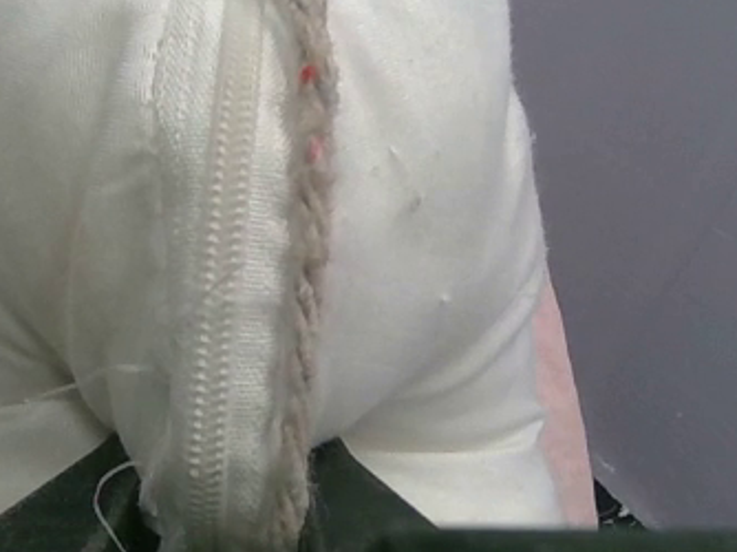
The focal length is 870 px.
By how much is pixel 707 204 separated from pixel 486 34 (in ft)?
1.99

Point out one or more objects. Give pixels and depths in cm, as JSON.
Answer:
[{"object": "pillow", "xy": [124, 164], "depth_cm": 11.0}]

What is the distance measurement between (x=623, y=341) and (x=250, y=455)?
0.70 m

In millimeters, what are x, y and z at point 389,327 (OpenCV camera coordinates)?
(2, 7, 112)

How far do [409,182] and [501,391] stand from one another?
4.2 centimetres

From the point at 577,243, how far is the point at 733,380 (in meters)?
0.17

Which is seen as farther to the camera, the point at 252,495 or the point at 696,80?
the point at 696,80

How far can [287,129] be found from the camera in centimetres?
10.7

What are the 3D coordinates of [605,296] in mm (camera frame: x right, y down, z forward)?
(200, 18, 765)

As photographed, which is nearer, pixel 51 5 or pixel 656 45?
pixel 51 5

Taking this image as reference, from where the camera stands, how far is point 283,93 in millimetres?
107

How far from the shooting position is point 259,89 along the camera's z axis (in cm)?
10.7

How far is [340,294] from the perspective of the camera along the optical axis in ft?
0.35

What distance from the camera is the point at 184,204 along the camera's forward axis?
0.10 meters

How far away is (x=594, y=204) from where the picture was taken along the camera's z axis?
2.508ft

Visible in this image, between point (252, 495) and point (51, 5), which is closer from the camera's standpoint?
point (252, 495)

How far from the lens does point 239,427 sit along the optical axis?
97mm

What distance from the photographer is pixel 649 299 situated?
2.395 feet
